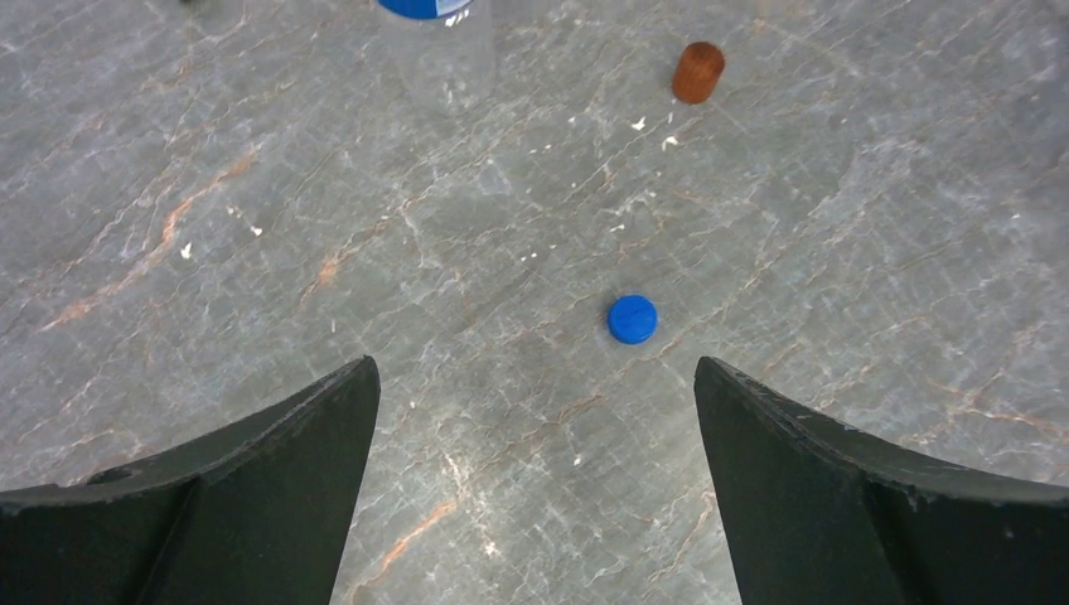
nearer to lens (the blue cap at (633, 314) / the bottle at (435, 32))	The bottle
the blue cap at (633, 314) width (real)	3.0 cm
